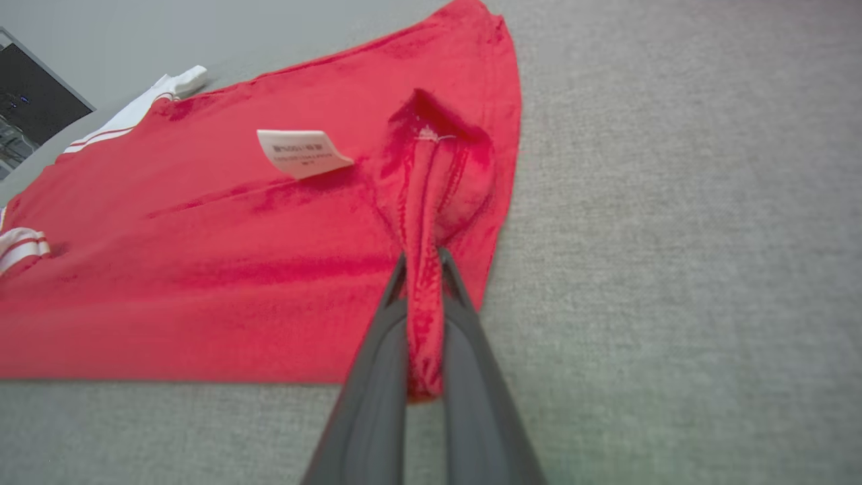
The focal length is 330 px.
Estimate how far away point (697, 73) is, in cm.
13.5
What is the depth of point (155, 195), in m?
0.19
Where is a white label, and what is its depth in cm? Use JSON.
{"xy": [300, 152], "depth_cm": 14.0}
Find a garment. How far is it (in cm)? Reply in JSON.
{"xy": [201, 256], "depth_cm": 14.5}
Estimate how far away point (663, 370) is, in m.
0.08
